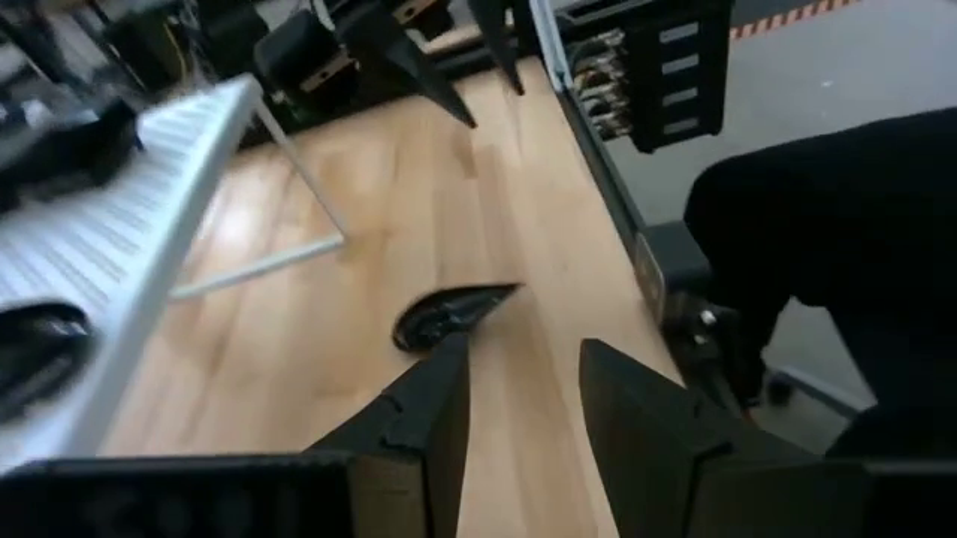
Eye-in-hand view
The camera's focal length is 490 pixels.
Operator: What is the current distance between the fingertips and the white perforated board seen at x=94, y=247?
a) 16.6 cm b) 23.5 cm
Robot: b)
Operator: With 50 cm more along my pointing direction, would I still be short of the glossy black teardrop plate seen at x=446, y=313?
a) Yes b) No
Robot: b)
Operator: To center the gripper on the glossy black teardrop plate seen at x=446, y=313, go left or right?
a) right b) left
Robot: b)
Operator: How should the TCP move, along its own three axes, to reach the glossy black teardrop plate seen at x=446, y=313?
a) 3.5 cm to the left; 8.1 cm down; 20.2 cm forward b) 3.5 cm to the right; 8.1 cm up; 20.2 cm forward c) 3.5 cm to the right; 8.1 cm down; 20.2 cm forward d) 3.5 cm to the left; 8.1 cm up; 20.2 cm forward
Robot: a)
